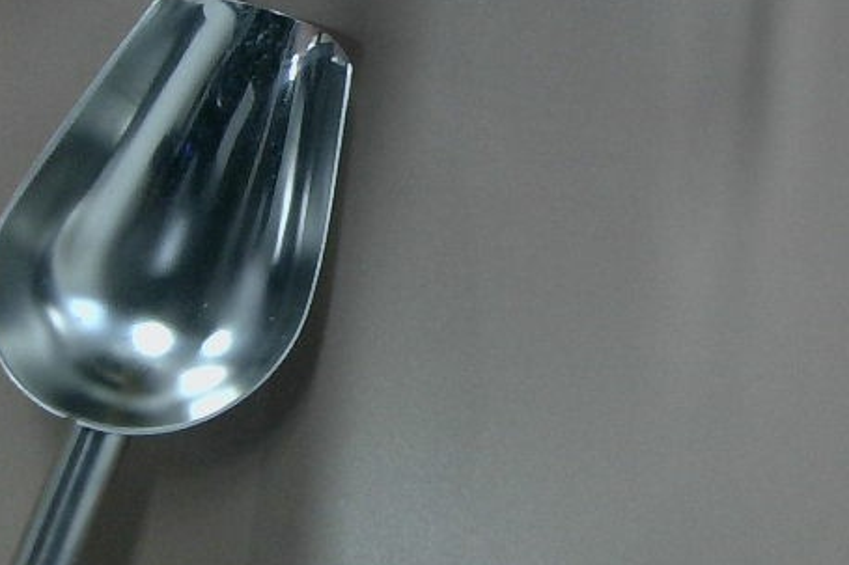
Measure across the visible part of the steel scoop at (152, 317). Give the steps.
True size ≈ 9.6 cm
Edge pixels: (2, 217), (260, 389)
Apparent size = sqrt((260 - 2)^2 + (389 - 217)^2) = 310 px
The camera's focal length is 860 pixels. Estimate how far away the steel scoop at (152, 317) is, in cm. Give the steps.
Depth = focal length * true size / apparent size = 860 * 9.6 / 310 = 26.6 cm
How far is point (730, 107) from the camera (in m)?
0.333
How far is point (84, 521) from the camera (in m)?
0.260
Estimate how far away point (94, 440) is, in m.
0.261
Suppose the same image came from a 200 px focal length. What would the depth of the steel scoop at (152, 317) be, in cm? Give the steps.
Depth = focal length * true size / apparent size = 200 * 9.6 / 310 = 6.2 cm
